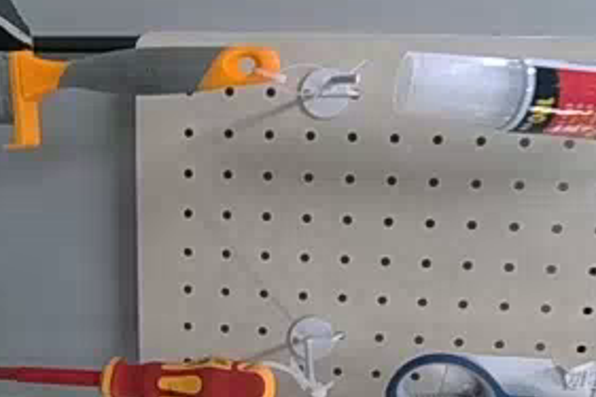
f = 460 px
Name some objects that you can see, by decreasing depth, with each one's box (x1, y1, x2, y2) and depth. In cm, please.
- white plastic hook: [301, 68, 361, 119], 31.5 cm
- gray orange putty knife: [8, 47, 280, 149], 23.5 cm

